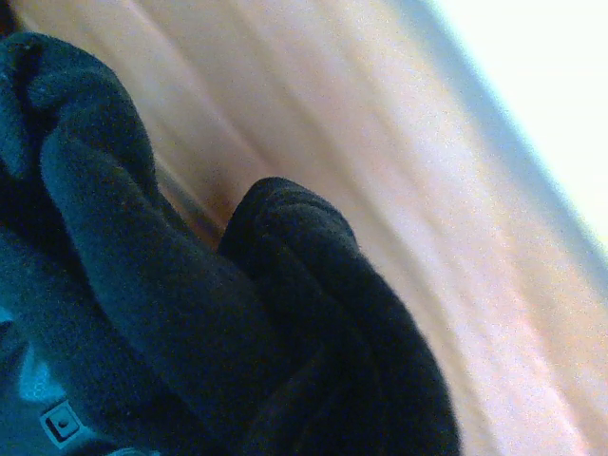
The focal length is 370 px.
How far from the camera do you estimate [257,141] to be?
0.225 m

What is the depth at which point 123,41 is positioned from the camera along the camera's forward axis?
22.0cm

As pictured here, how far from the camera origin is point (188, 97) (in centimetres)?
22.5

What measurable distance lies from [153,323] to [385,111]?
161 mm

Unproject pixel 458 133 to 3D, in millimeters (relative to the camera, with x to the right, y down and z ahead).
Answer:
(77, -47, 184)

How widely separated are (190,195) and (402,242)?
153mm

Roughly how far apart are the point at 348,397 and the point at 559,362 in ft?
0.789

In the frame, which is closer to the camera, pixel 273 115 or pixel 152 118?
pixel 273 115

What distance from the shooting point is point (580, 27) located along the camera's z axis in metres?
0.150

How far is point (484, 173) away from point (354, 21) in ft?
0.324

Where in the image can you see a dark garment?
(190, 313)

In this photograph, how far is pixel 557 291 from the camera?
0.210 m

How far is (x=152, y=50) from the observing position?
0.217 m

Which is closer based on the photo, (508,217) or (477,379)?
(508,217)

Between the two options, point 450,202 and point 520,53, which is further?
point 450,202

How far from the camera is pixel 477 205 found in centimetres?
20.0

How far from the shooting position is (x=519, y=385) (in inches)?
10.11

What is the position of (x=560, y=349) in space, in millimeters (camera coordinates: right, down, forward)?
(160, 77, 230)
